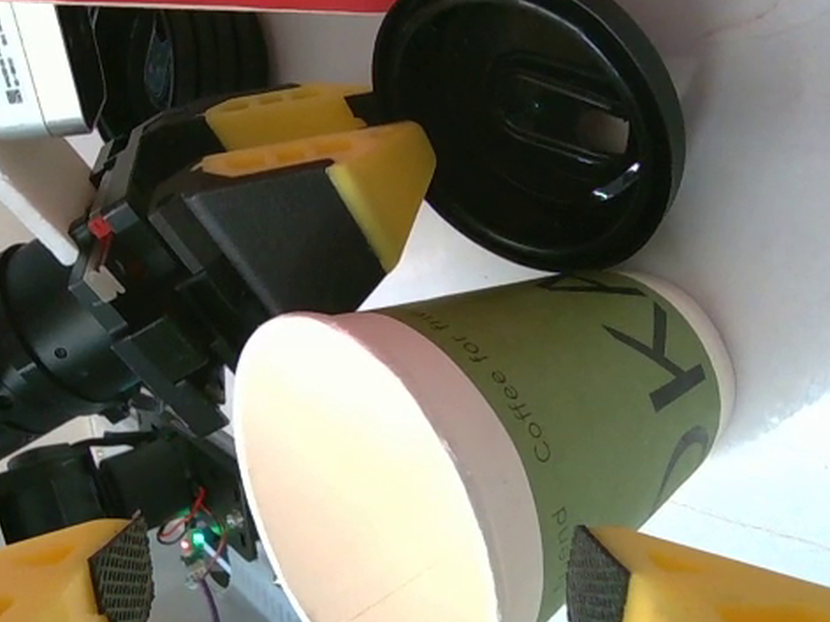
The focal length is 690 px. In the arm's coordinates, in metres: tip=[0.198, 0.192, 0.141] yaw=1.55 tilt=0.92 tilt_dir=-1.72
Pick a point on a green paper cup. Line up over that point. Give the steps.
Green paper cup: pixel (602, 368)
Where the gripper would land: (783, 330)
Offset right in the image ~ -0.013 m
Offset up in the image ~ 0.001 m
Image right, in the arm's axes = (cos(yaw), sin(yaw)) = (cos(1.55), sin(1.55)) = (0.021, 1.000)
Image up, in the arm's axes = (-sin(yaw), cos(yaw)) = (-1.000, 0.021)
Move = offset right * image right + offset up * image up = -0.013 * (0.021, 1.000) + 0.001 * (-1.000, 0.021) = (-0.001, -0.013) m
Goal = tip + move = (0.198, 0.192) + (-0.001, -0.013) = (0.197, 0.179) m
Distance to move = sqrt((-0.001)**2 + (-0.013)**2) = 0.013 m
Already lined up (within 0.02 m)? 0.013 < 0.02, so yes
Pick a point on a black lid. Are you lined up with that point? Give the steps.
Black lid: pixel (519, 65)
Where the gripper would land: (783, 330)
Offset right in the image ~ -0.064 m
Offset up in the image ~ 0.060 m
Image right, in the arm's axes = (cos(yaw), sin(yaw)) = (cos(1.55), sin(1.55)) = (0.021, 1.000)
Image up, in the arm's axes = (-sin(yaw), cos(yaw)) = (-1.000, 0.021)
Move = offset right * image right + offset up * image up = -0.064 * (0.021, 1.000) + 0.060 * (-1.000, 0.021) = (-0.061, -0.063) m
Goal = tip + move = (0.198, 0.192) + (-0.061, -0.063) = (0.137, 0.129) m
Distance to move = sqrt((-0.061)**2 + (-0.063)**2) = 0.088 m
Lined up (within 0.02 m)? 0.088 >= 0.02, so no
